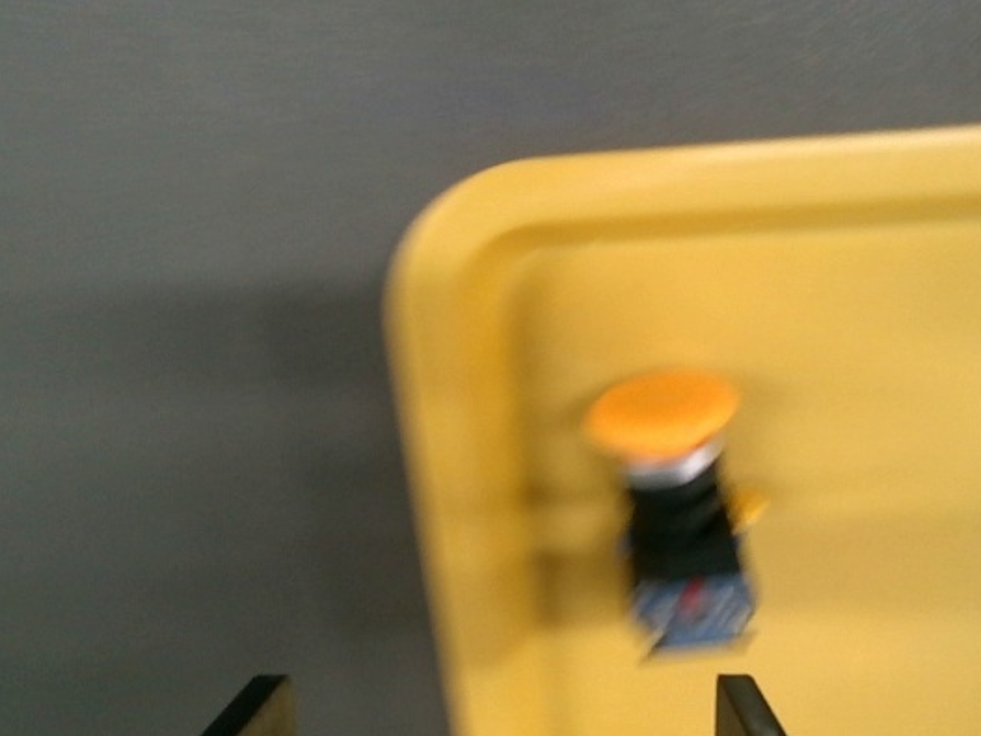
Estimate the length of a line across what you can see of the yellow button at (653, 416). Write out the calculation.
Real span ≈ 4.0 cm
Edge pixels: (584, 423), (734, 408)
Span in pixels = sqrt((734 - 584)^2 + (423 - 408)^2) = 151 px
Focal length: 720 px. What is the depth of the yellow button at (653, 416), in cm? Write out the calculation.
Depth = focal length * real span / span in pixels = 720 * 4.0 / 151 = 19.1 cm
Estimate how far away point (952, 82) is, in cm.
17.7
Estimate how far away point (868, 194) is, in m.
0.162
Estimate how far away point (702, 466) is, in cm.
18.9
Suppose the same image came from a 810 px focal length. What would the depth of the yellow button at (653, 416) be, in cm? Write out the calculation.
Depth = focal length * real span / span in pixels = 810 * 4.0 / 151 = 21.5 cm
